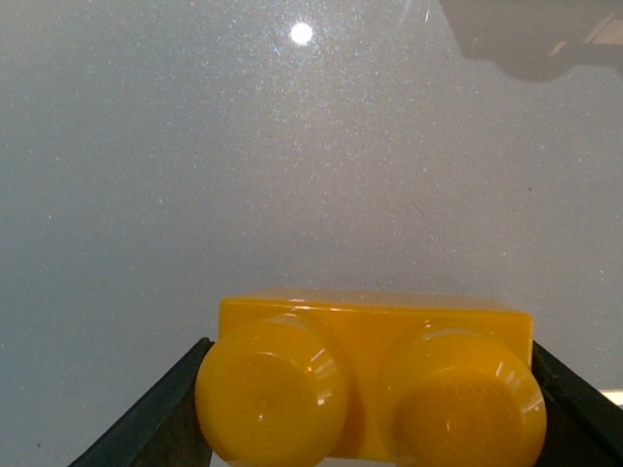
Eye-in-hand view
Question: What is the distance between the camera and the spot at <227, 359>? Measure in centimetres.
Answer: 7.8 centimetres

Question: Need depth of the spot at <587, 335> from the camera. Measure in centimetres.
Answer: 12.7 centimetres

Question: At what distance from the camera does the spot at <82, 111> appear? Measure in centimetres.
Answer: 15.2 centimetres

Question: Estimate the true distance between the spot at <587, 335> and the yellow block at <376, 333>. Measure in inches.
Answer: 2.9 inches

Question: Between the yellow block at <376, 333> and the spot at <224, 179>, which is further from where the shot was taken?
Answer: the spot at <224, 179>

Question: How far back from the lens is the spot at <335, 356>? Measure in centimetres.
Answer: 8.1 centimetres

